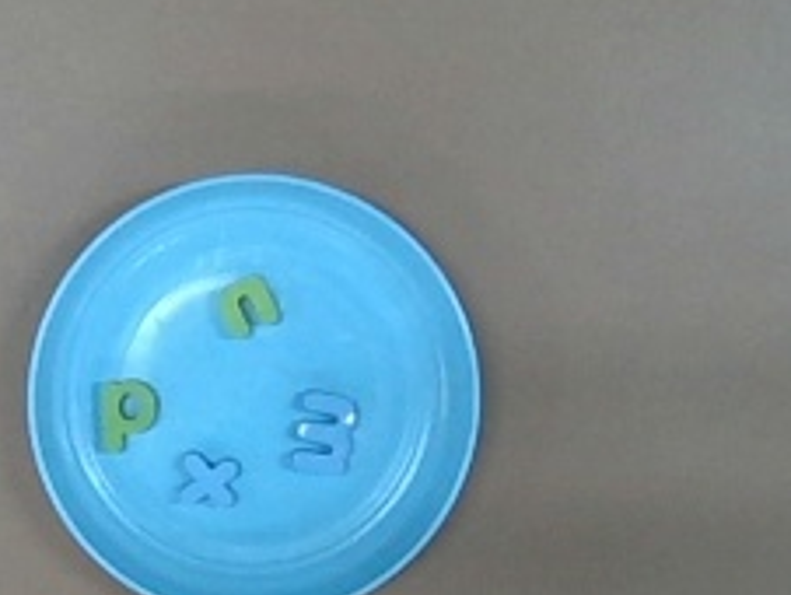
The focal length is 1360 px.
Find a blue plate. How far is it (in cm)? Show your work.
Location: (257, 358)
Endpoints: (29, 399), (477, 399)
Size in the image = 477 - 29 = 448 px
Physical size ≈ 19.8 cm
Distance = focal length * physical size / size in the image = 1360 * 19.8 / 448 = 60.1 cm
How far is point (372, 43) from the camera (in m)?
0.61
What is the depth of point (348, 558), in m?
0.61
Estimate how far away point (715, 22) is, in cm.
61.8
